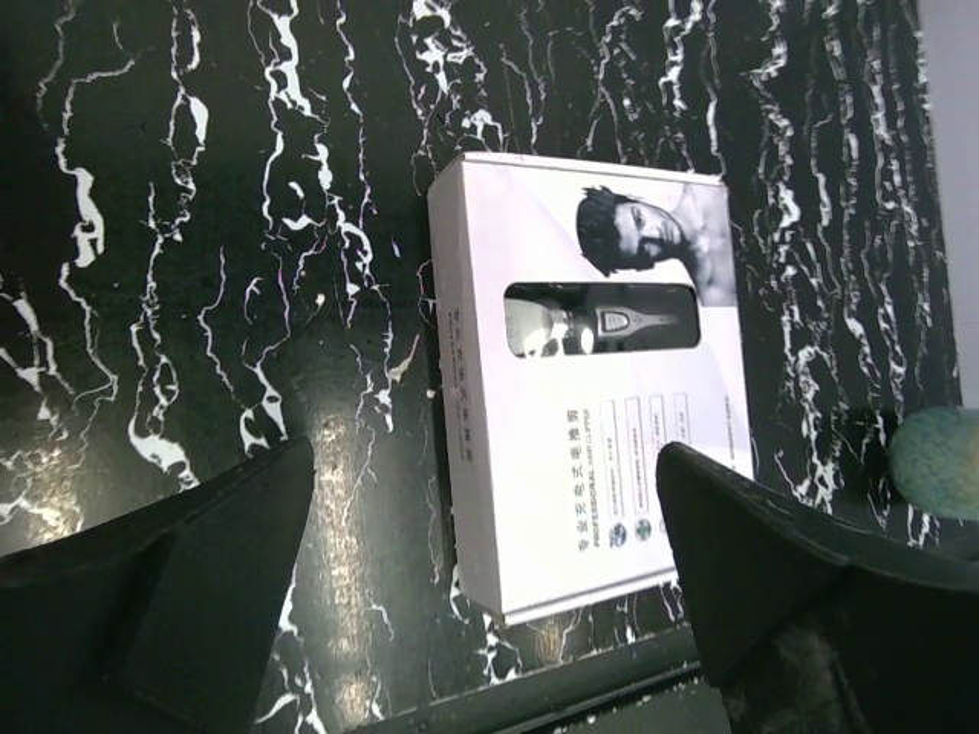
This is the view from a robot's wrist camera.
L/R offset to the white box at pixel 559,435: Right 0.041 m.
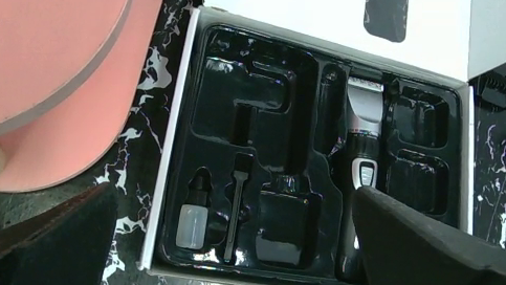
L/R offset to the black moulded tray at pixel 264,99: Right 0.024 m.
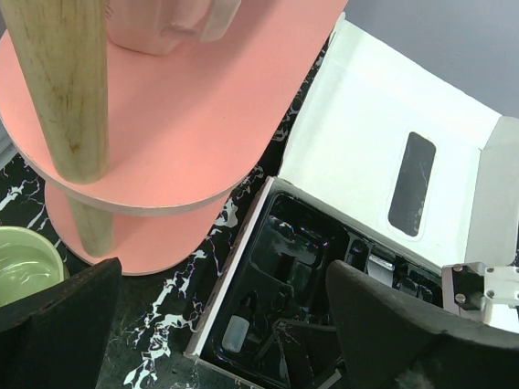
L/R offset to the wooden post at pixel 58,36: Left 0.051 m.
